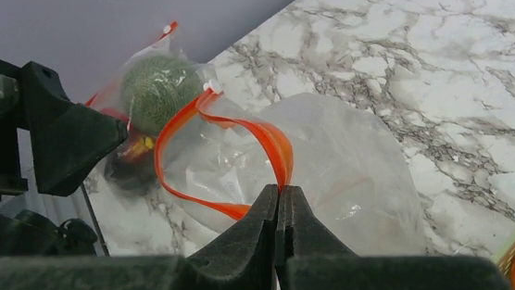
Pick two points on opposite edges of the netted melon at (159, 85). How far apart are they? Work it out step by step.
True size ≈ 11.3 cm
Edges: (129, 114), (186, 60)
Size in the image = √((186 − 129)² + (114 − 60)²) = 79 px
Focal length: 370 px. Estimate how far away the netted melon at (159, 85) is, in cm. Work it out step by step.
Distance from the camera = focal length × true size / size in the image = 370 × 11.3 / 79 = 52.9 cm
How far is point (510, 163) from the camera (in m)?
0.39
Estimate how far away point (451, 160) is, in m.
0.41
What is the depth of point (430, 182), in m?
0.41
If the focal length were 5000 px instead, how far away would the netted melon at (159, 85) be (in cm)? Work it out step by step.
Distance from the camera = focal length × true size / size in the image = 5000 × 11.3 / 79 = 715.2 cm
